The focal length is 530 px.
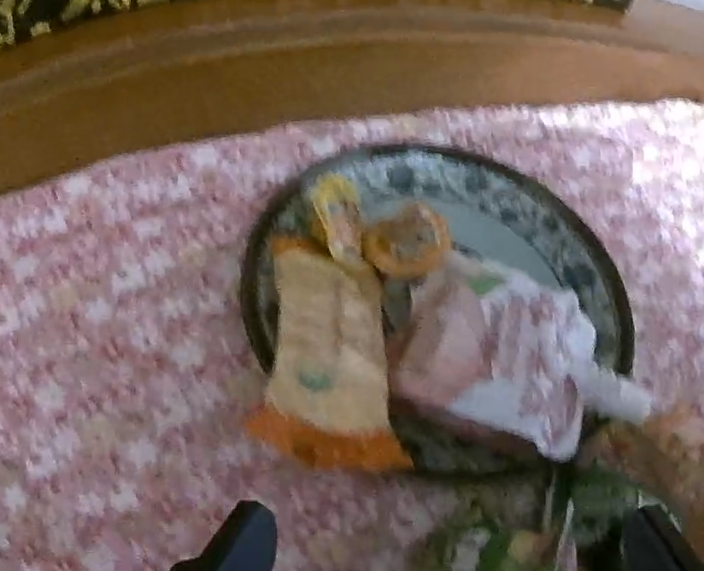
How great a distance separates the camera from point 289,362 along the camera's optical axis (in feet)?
0.53

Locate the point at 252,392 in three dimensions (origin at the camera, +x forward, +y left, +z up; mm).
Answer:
(194, 39, -40)

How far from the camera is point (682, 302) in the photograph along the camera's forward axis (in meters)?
0.25

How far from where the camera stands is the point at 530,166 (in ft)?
0.92

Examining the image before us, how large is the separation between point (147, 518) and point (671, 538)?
16.2cm

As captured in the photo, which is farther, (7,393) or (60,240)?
(60,240)

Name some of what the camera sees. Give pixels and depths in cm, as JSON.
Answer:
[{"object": "small yellow packet", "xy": [337, 212], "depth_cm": 22.0}, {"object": "white spout", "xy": [618, 396], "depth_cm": 17.9}, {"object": "pink-and-white patterned cloth", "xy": [0, 383], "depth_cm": 18.2}, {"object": "wooden table", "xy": [316, 59], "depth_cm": 23.2}, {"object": "small round orange snack", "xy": [404, 241], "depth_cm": 22.4}]

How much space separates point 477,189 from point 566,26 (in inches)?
4.74

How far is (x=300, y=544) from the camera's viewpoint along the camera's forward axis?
0.16 metres

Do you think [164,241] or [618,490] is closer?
[618,490]

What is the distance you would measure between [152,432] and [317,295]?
80 mm

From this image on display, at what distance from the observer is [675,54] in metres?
0.30

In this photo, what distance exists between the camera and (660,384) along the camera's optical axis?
0.22m

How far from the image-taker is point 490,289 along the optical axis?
194 millimetres

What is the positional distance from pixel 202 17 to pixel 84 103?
64 mm

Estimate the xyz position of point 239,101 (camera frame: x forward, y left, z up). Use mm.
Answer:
(234, 55, 87)

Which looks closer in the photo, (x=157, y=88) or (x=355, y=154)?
(x=157, y=88)

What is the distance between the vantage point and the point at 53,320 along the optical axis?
0.648 ft
